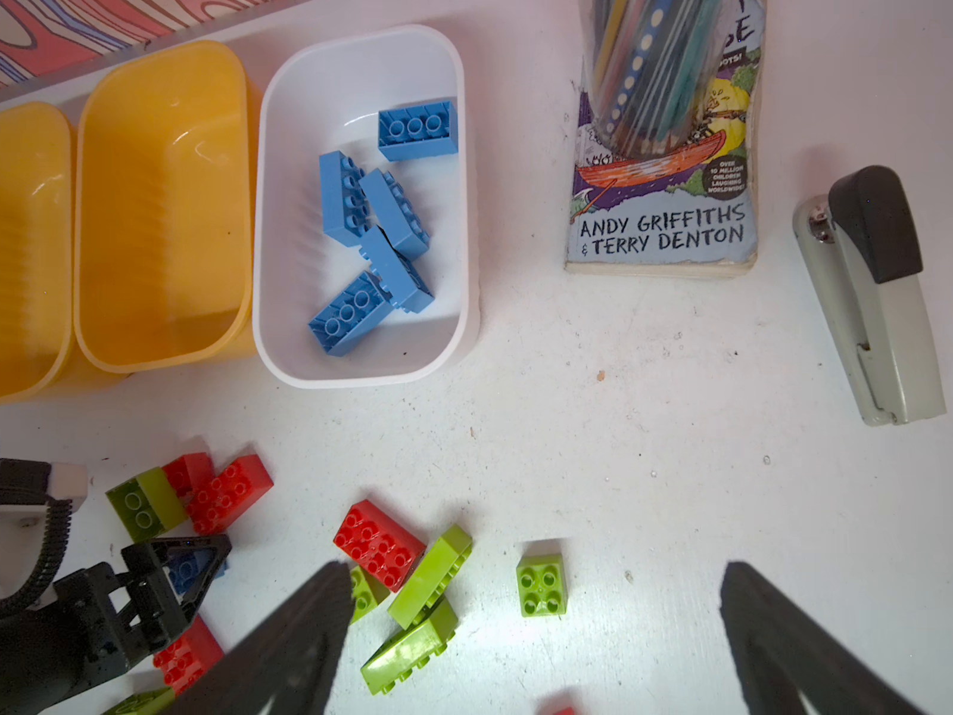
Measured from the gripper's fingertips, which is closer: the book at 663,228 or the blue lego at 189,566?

the book

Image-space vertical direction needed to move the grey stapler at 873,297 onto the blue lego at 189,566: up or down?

down

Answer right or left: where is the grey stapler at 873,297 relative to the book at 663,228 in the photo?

right

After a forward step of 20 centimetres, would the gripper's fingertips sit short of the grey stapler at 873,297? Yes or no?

no

